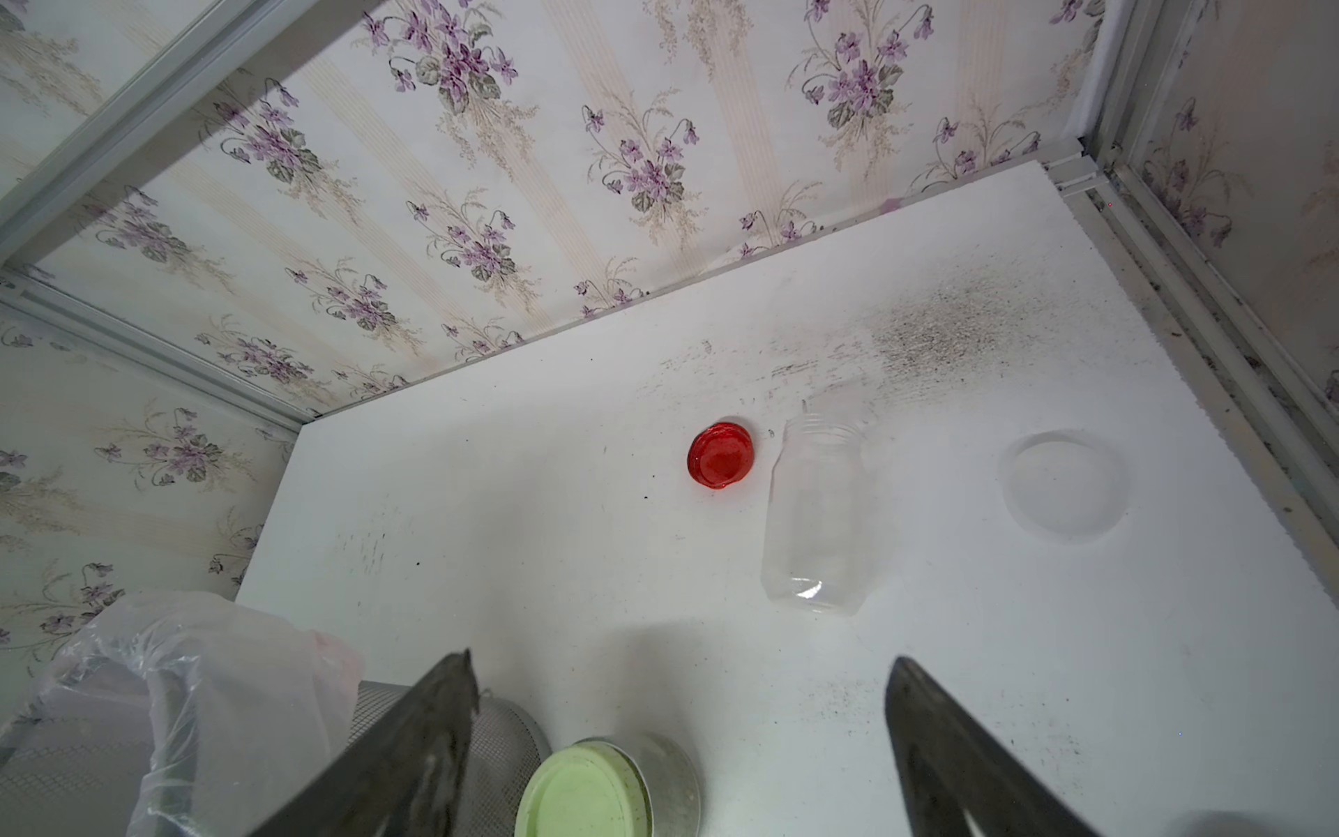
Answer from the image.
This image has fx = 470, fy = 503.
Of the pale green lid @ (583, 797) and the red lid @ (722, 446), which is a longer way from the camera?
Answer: I think the red lid.
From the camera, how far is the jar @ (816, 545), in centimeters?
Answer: Maybe 38 cm.
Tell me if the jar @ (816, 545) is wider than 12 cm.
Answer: No
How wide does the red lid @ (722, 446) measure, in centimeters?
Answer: About 7 cm across.
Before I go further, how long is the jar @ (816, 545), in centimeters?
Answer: It comes to about 16 cm.
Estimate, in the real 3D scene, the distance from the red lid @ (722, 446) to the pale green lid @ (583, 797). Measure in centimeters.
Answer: ~27 cm
